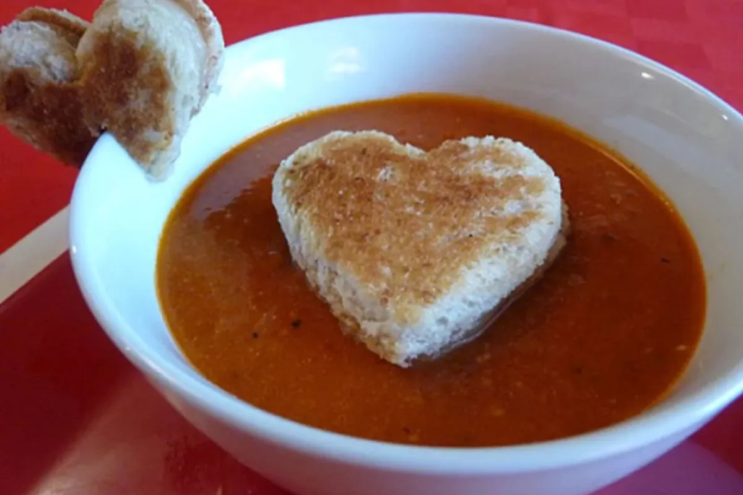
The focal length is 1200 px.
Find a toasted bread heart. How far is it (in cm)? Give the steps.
Location: (417, 234)
Edge pixels: (282, 227), (562, 241)
Size in the image = √((562 - 282)² + (241 - 227)²) = 280 px
True size ≈ 6.3 cm
Depth = focal length · true size / size in the image = 1200 · 6.3 / 280 = 27.0 cm
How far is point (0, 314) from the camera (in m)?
0.278
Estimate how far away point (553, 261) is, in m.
0.280
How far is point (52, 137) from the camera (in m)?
0.278
